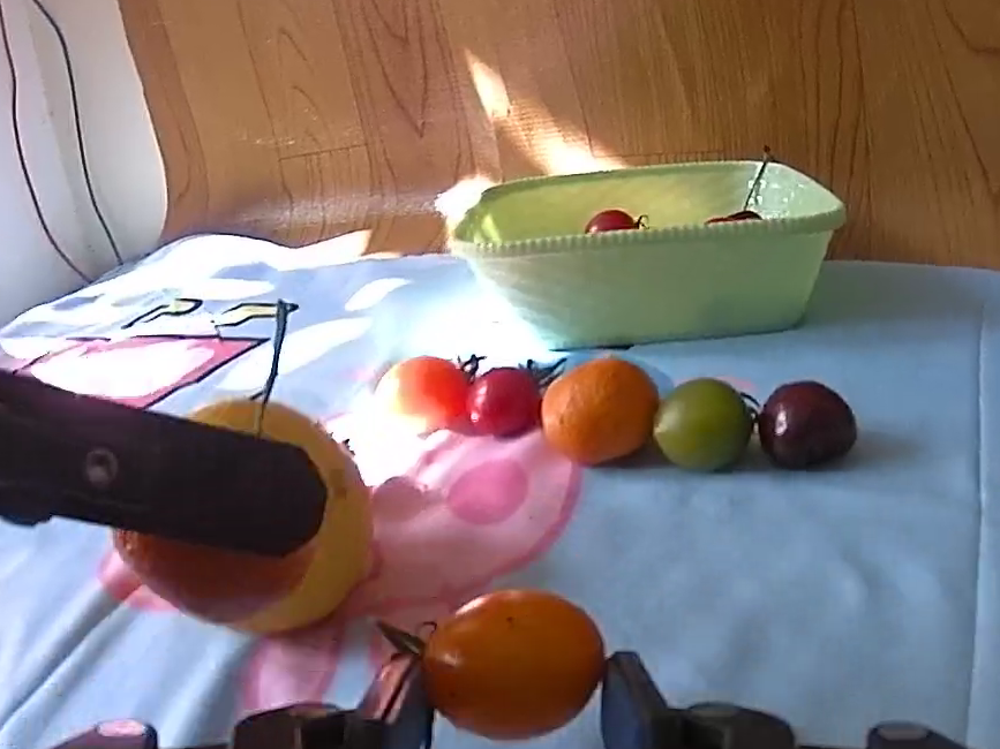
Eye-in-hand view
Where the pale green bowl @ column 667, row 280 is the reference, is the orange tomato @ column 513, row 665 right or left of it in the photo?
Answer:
left
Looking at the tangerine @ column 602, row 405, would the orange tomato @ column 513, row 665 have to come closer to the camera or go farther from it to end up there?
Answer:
farther
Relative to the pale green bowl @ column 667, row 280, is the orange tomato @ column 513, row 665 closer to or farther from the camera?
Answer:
closer
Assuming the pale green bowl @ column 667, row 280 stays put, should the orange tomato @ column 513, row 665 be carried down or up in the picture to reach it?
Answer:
up
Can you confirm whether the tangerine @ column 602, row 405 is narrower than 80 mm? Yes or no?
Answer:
yes
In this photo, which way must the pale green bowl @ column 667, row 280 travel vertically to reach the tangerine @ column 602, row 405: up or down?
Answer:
down
